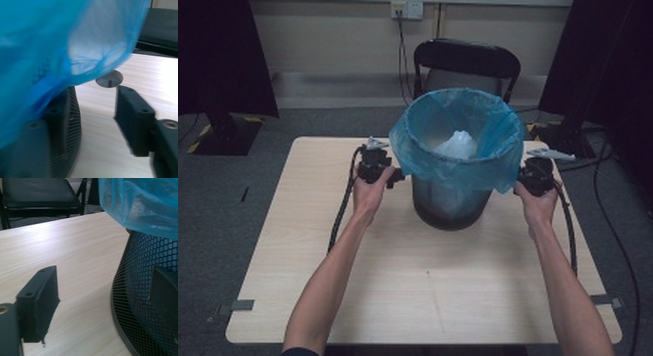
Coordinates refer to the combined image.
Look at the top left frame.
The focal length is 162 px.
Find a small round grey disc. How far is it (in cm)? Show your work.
Pixel: (110, 78)
Opposite edges: (100, 86), (121, 75)
Size in pixels = √((121 - 100)² + (86 - 75)²) = 24 px
True size ≈ 4.5 cm
Depth = focal length · true size / size in pixels = 162 · 4.5 / 24 = 30.4 cm
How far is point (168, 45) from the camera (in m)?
0.746
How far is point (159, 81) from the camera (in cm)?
26.8
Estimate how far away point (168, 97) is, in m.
0.243
